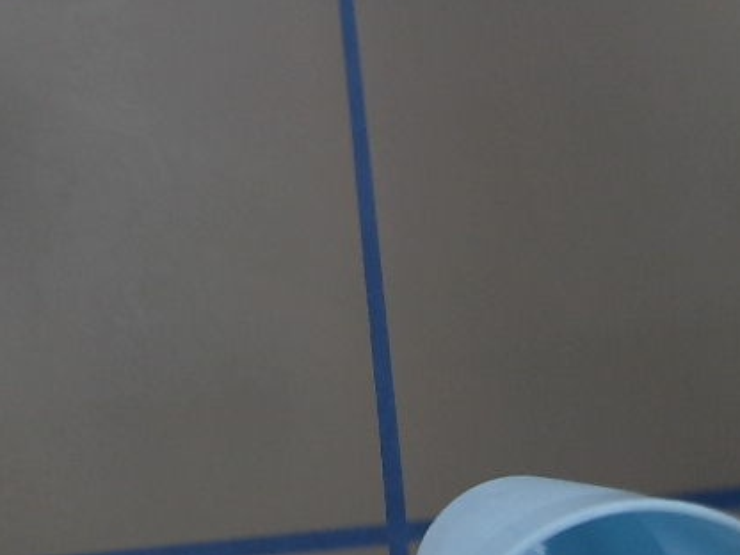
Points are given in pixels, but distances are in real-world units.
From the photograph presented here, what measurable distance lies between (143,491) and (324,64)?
0.938 ft

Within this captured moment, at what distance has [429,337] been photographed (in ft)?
1.493

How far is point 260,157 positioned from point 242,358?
0.432 ft

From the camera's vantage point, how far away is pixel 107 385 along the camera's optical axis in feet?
1.626

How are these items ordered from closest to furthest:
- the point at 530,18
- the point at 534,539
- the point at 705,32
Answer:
the point at 534,539 < the point at 705,32 < the point at 530,18

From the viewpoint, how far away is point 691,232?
0.439 m

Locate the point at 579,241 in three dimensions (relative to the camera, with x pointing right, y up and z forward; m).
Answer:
(0.114, 0.020, 0.453)

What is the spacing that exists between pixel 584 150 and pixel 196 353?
254 millimetres

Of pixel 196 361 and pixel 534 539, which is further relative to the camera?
pixel 196 361

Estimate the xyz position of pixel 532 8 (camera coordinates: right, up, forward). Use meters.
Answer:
(0.102, 0.169, 0.513)

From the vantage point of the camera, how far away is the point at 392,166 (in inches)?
19.64

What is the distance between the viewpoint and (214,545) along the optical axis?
44.5cm

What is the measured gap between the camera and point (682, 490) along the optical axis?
39.7 centimetres

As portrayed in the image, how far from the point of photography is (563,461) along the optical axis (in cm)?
41.6

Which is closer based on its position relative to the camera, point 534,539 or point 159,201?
point 534,539

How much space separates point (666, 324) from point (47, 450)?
0.356m

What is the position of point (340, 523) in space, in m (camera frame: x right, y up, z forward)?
(-0.015, -0.127, 0.433)

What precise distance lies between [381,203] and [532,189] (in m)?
0.089

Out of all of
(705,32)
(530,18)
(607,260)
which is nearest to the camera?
(607,260)

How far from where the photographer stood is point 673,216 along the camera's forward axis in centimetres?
44.4

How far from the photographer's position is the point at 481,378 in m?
0.440

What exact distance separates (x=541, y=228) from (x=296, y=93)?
0.615ft

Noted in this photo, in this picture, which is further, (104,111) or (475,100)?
(104,111)
